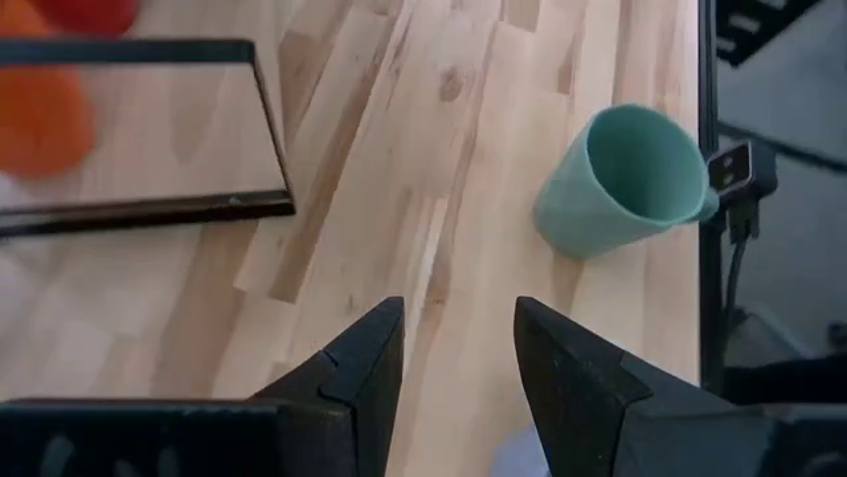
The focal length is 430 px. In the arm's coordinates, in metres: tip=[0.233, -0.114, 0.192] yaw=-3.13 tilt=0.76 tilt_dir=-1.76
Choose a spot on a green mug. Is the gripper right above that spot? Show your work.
Green mug: at (622, 179)
Where the gripper would land: (388, 380)
Error right in the image: about 0.178 m
Error up in the image: about 0.151 m
Image right, in the arm's axes = (cos(yaw), sin(yaw)) = (cos(-3.13), sin(-3.13)) = (-1.000, -0.012)
Image up, in the arm's axes = (-sin(yaw), cos(yaw)) = (0.012, -1.000)
Move = error right * image right + error up * image up = 0.178 * (-1.000, -0.012) + 0.151 * (0.012, -1.000) = (-0.176, -0.153) m
New position = tip + move = (0.233, -0.114) + (-0.176, -0.153) = (0.057, -0.267) m
Length of the move = sqrt((-0.176)^2 + (-0.153)^2) = 0.233 m
Lined up (within 0.02 m)? 0.233 >= 0.02, so no
